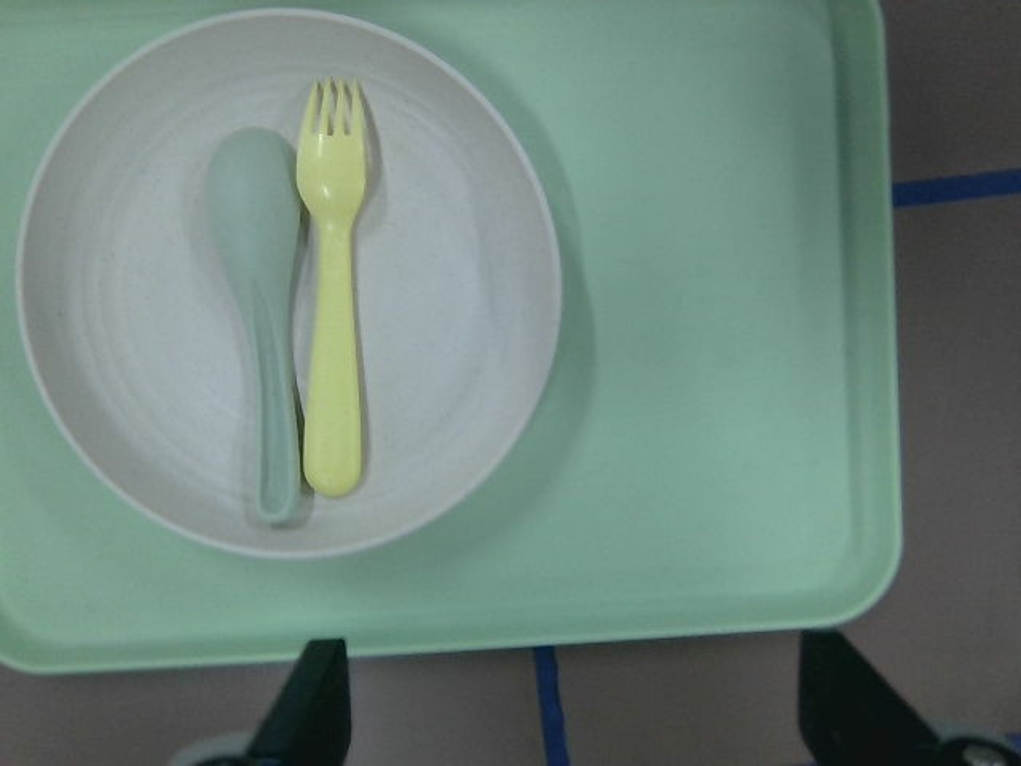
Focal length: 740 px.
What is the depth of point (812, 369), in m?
0.296
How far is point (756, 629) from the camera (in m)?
0.292
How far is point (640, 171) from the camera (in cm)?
29.0
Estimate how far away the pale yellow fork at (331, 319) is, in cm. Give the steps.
Physical size ≈ 15.8 cm
Edges: (331, 78), (331, 495)
Size in the image = 495 - 78 = 417 px
Distance from the camera = focal length * physical size / size in the image = 740 * 15.8 / 417 = 28.0 cm
